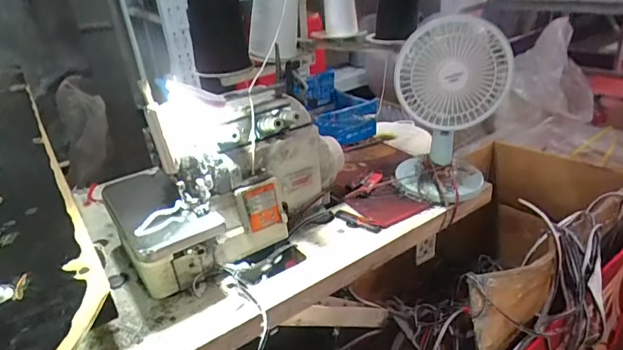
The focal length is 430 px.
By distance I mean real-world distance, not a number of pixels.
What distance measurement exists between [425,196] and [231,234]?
0.349 meters

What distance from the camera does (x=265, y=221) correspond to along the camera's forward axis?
653 millimetres

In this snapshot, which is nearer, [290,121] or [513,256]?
[290,121]

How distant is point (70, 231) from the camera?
21.62 inches

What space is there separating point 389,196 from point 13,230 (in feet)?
1.887

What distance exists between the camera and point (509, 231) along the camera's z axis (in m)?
1.321

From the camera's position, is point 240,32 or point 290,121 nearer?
point 290,121

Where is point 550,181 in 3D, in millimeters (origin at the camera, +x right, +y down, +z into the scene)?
(645, 17, 1156)

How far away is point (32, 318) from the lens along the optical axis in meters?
0.409

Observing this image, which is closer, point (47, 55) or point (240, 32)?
point (240, 32)

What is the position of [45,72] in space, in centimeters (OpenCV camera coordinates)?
(-109.9, -42.2, 177.4)

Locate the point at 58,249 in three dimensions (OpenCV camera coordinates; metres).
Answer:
(-0.305, 0.090, 0.518)

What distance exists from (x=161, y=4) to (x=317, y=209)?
97.6 cm

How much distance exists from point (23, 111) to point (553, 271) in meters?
1.277

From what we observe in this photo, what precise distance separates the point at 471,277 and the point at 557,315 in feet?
0.700

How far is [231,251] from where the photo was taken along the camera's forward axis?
2.088 feet

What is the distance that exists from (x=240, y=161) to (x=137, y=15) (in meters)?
1.367

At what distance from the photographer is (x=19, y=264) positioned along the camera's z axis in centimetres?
48.4

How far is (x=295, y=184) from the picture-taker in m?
0.708

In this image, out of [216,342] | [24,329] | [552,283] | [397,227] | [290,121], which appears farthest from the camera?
[552,283]

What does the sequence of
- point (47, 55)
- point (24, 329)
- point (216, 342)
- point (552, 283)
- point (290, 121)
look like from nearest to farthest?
1. point (24, 329)
2. point (216, 342)
3. point (290, 121)
4. point (552, 283)
5. point (47, 55)

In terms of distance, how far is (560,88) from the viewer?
191.2cm

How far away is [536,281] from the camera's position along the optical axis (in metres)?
0.770
